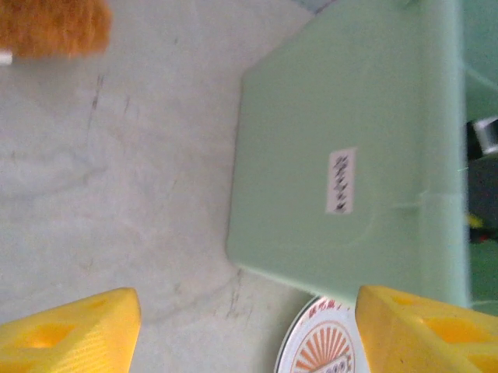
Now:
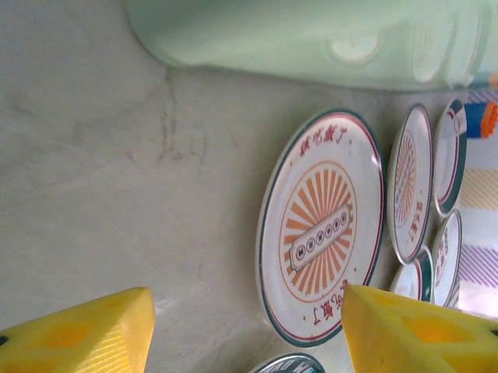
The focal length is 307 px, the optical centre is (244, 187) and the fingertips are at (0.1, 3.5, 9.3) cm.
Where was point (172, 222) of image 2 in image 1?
[227, 352]
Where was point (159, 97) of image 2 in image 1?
[232, 283]
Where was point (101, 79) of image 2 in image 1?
[209, 276]
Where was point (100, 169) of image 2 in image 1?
[200, 320]
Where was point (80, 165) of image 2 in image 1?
[193, 317]
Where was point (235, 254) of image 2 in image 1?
out of view
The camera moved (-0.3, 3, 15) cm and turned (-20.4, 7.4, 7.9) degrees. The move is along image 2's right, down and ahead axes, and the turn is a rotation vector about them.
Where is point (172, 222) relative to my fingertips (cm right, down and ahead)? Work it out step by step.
In image 1: (227, 352)
Lens distortion: small
Corrected for the turn = (227, 352) rotated by (20.4, -7.4, -7.9) degrees = (204, 234)
Parallax in x = 204 - 172 = 32 px
Pixels from centre = 204 - 244 = -40 px
Depth = (focal length × move right - pixels from centre × move ahead) / parallax = (307 × (-0.3) - (-40) × 15) / 32 = (-92.1 - (-600)) / 32 = 507.9 / 32 = 15.9 cm
Right of the camera = (x - centre x) × depth / focal length = (172 - 244) × 15.9 / 307 = -3.7 cm
Down from the camera = (y - centre y) × depth / focal length = (222 - 187) × 15.9 / 307 = 1.8 cm
Offset = (right, down, depth) - fingertips = (-3.7, 1.8, 15.9) - (0.1, 3.5, 9.3) = (-3.8, -1.7, 6.6) cm
Between the fingers? no
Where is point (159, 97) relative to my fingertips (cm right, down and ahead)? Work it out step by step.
In image 1: (232, 283)
Lens distortion: small
Corrected for the turn = (232, 283) rotated by (20.4, -7.4, -7.9) degrees = (199, 175)
Parallax in y = 175 - 97 = 78 px
Pixels from centre = 175 - 187 = -12 px
Depth = (focal length × move down - pixels from centre × move ahead) / parallax = (307 × 3 - (-12) × 15) / 78 = (921 - (-180)) / 78 = 1101 / 78 = 14.1 cm
Right of the camera = (x - centre x) × depth / focal length = (159 - 244) × 14.1 / 307 = -3.9 cm
Down from the camera = (y - centre y) × depth / focal length = (97 - 187) × 14.1 / 307 = -4.1 cm
Offset = (right, down, depth) - fingertips = (-3.9, -4.1, 14.1) - (0.1, 3.5, 9.3) = (-4.0, -7.6, 4.8) cm
Between the fingers? no
